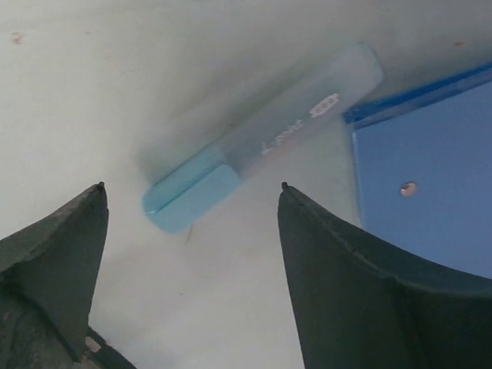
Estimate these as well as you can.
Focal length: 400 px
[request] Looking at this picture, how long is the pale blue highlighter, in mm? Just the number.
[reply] 121
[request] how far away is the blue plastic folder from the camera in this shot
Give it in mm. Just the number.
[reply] 180
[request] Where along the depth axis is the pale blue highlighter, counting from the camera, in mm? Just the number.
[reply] 173
